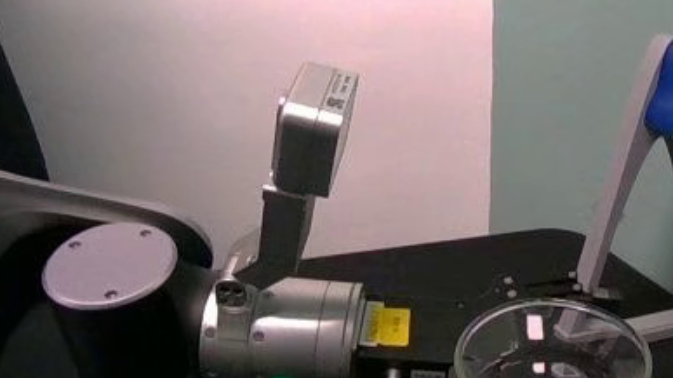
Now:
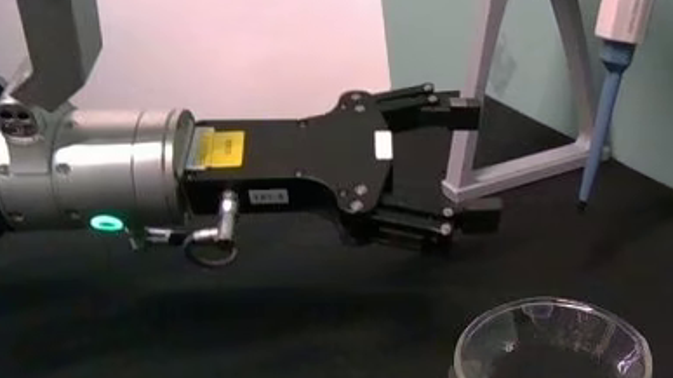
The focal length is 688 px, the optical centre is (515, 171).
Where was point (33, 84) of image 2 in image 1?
[254, 269]
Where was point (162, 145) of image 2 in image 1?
[344, 321]
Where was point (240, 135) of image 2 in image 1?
[407, 312]
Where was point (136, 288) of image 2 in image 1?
out of view
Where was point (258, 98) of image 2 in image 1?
[368, 211]
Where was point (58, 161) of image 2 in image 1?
[255, 329]
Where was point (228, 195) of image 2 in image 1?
[393, 373]
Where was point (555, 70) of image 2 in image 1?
[666, 230]
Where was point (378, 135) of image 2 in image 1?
[530, 325]
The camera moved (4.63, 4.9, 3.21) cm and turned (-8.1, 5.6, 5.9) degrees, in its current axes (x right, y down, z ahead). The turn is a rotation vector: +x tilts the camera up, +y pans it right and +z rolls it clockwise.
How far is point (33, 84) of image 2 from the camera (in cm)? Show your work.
Match in image 1: (254, 269)
Lens distortion: small
With the camera's turn undone = (254, 269) rotated by (8.1, -5.6, -5.9) degrees = (185, 204)
Parallax in x = 185 - 33 = 152 px
Pixels from centre = 185 - 515 = -330 px
Depth = (focal length * move right - pixels from centre * move ahead) / parallax = (688 * 4.63 - (-330) * 3.21) / 152 = (3185.44 - (-1059.3)) / 152 = 4244.74 / 152 = 27.9 cm
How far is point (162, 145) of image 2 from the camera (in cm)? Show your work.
Match in image 1: (344, 321)
Lens distortion: small
With the camera's turn undone = (344, 321) rotated by (8.1, -5.6, -5.9) degrees = (287, 245)
Parallax in x = 287 - 162 = 125 px
Pixels from centre = 287 - 515 = -228 px
Depth = (focal length * move right - pixels from centre * move ahead) / parallax = (688 * 4.63 - (-228) * 3.21) / 125 = (3185.44 - (-731.88)) / 125 = 3917.32 / 125 = 31.3 cm
